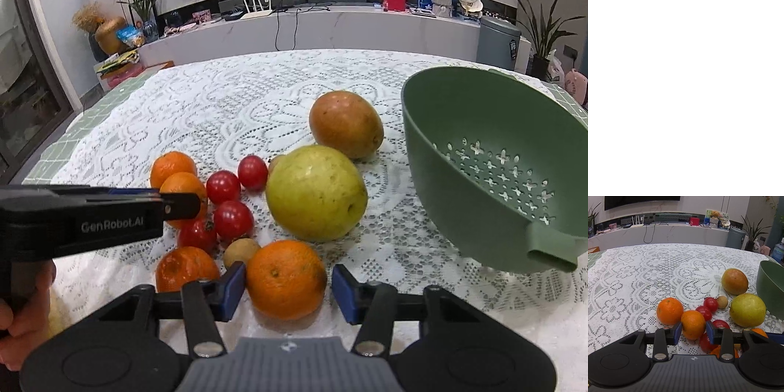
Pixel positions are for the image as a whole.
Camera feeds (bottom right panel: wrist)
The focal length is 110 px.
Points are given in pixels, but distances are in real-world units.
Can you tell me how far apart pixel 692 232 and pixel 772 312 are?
159.0 centimetres

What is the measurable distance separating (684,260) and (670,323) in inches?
10.07

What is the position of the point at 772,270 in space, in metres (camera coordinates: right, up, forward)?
(0.278, 0.079, 0.282)

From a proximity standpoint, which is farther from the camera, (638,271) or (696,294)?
(638,271)

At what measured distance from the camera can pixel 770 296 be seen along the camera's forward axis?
0.195 m

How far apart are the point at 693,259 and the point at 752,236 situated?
6.375 feet

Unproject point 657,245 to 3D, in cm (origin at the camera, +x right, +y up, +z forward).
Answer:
(-13.1, 21.4, 46.4)

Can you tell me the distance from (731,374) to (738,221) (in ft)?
7.394

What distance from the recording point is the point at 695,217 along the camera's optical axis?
1.560 metres

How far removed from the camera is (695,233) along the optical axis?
4.918 ft

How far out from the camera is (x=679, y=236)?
1507mm

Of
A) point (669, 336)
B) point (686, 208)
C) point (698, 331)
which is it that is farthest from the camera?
point (686, 208)

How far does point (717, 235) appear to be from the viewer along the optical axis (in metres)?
1.538

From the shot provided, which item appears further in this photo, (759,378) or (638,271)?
(638,271)

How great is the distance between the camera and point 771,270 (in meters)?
0.283

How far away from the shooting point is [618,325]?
17.9 cm

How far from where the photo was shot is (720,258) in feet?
1.357
